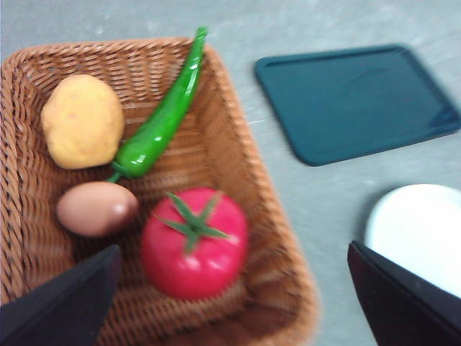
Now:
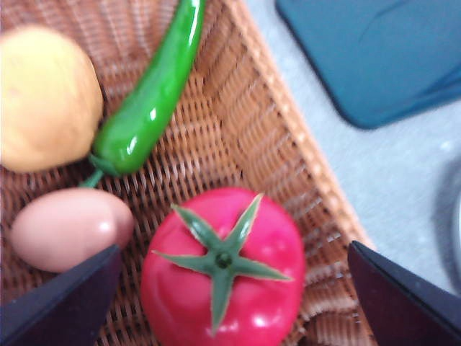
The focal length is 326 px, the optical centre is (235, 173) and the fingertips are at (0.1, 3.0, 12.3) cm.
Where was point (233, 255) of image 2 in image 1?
[200, 225]
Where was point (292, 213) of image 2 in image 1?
[246, 212]
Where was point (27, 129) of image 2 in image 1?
[77, 140]
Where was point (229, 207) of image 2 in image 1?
[201, 197]
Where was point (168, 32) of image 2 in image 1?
[173, 85]
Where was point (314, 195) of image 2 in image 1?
[259, 200]
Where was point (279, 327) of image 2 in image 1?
[226, 271]
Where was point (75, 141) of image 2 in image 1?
[105, 151]
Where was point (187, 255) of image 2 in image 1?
[173, 222]
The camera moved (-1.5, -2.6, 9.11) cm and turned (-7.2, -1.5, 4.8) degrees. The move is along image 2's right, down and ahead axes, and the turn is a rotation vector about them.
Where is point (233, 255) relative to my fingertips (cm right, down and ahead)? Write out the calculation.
Match in image 1: (200, 225)
Lens distortion: small
With the camera's turn undone = (200, 225) rotated by (7.2, 1.5, -4.8) degrees = (212, 186)
Shift in y = 186 - 255 = -69 px
Pixels from centre = 186 - 173 = 13 px
Depth = (focal length × move down - pixels from centre × move ahead) / shift = (326 × (-2.6) - 13 × 9.11) / (-69) = (-847.6 - 118.43) / (-69) = -966.03 / (-69) = 14.0 cm
Right of the camera = (x - centre x) × depth / focal length = (233 - 235) × 14.0 / 326 = -0.1 cm
Down from the camera = (y - centre y) × depth / focal length = (255 - 173) × 14.0 / 326 = 3.5 cm
From the fingertips = (right, down, depth) - fingertips = (-0.1, 3.5, 14.0) - (0.1, 3.0, 12.3) = (-0.2, 0.5, 1.7) cm
Between the fingers? maybe
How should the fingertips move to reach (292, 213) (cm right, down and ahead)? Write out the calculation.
Match in image 1: (246, 212)
Lens distortion: small
With the camera's turn undone = (246, 212) rotated by (7.2, 1.5, -4.8) degrees = (256, 170)
Shift in y = 170 - 213 = -43 px
Pixels from centre = 170 - 173 = -3 px
Depth = (focal length × move down - pixels from centre × move ahead) / shift = (326 × (-2.6) - (-3) × 9.11) / (-43) = (-847.6 - (-27.33)) / (-43) = -820.27 / (-43) = 19.1 cm
Right of the camera = (x - centre x) × depth / focal length = (292 - 235) × 19.1 / 326 = 3.3 cm
Down from the camera = (y - centre y) × depth / focal length = (213 - 173) × 19.1 / 326 = 2.3 cm
From the fingertips = (right, down, depth) - fingertips = (3.3, 2.3, 19.1) - (0.1, 3.0, 12.3) = (3.2, -0.7, 6.8) cm
Between the fingers? no
